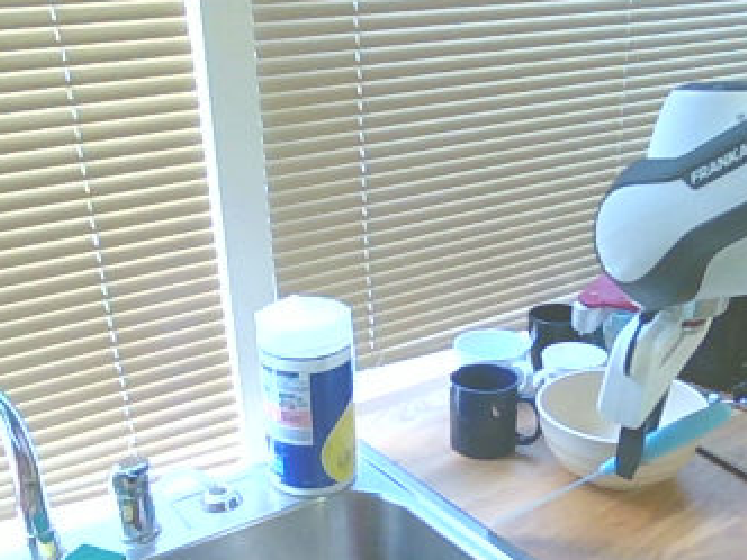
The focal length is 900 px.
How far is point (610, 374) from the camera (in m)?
0.692
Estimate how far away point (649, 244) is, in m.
0.563
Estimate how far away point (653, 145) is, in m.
0.673
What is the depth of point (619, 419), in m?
0.699
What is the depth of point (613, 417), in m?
0.701
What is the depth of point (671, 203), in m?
0.547
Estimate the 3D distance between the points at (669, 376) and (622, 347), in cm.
10.0
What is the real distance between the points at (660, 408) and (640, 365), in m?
0.135
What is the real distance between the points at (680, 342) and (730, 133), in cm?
27.3
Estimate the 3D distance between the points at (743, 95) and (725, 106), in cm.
1.4
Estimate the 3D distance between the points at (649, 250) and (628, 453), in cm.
28.4
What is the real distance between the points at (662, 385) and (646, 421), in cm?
4.4
